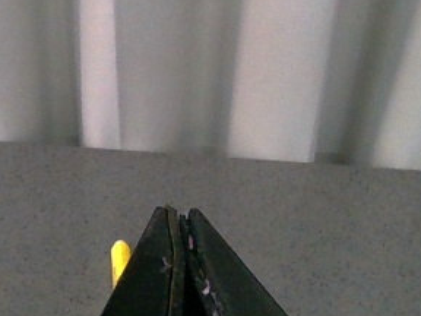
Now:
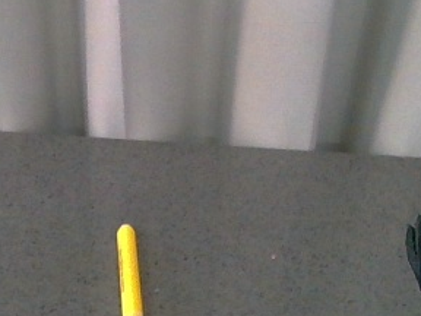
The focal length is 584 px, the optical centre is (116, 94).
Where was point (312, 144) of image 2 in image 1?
[311, 155]
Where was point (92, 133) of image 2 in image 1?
[87, 143]
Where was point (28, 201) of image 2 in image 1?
[20, 214]
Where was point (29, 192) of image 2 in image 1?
[21, 205]
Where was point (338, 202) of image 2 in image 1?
[338, 217]
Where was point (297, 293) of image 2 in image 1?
[296, 314]
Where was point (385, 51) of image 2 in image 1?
[386, 62]
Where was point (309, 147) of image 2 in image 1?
[308, 158]
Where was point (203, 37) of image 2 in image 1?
[201, 45]
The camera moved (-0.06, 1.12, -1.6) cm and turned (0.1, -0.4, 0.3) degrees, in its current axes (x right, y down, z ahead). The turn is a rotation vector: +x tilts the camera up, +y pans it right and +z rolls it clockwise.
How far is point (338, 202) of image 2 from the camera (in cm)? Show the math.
Match in image 1: (338, 217)
Lens distortion: small
With the camera's turn undone = (338, 217) rotated by (-0.1, 0.4, -0.3) degrees = (343, 217)
Disparity in y = 217 - 202 = 15 px
Pixels from centre = 217 - 94 = 123 px
Depth = (focal length * move down - pixels from centre * move ahead) / disparity = (584 * 1.12 - 123 * (-1.6)) / 15 = (654.08 - (-196.8)) / 15 = 850.88 / 15 = 56.7 cm
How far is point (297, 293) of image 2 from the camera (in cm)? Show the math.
Match in image 1: (296, 314)
Lens distortion: small
With the camera's turn undone = (296, 314) rotated by (-0.1, 0.4, -0.3) degrees = (302, 315)
Disparity in y = 315 - 293 = 22 px
Pixels from centre = 315 - 94 = 221 px
Depth = (focal length * move down - pixels from centre * move ahead) / disparity = (584 * 1.12 - 221 * (-1.6)) / 22 = (654.08 - (-353.6)) / 22 = 1007.68 / 22 = 45.8 cm
